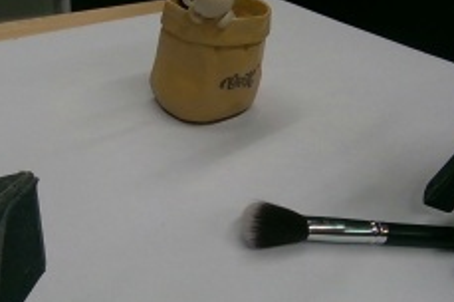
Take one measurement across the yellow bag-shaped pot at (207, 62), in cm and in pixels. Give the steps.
Actual size ≈ 7.6 cm
Edges: (157, 48), (261, 65)
Size in pixels = √((261 - 157)² + (65 - 48)²) = 105 px
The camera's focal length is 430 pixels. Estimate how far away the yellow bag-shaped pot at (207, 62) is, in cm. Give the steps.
Depth = focal length · actual size / size in pixels = 430 · 7.6 / 105 = 31.1 cm
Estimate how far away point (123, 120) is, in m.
0.313
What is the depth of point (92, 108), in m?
0.321
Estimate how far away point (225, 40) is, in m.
0.283
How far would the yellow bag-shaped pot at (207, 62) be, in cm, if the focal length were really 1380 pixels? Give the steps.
Depth = focal length · actual size / size in pixels = 1380 · 7.6 / 105 = 99.9 cm
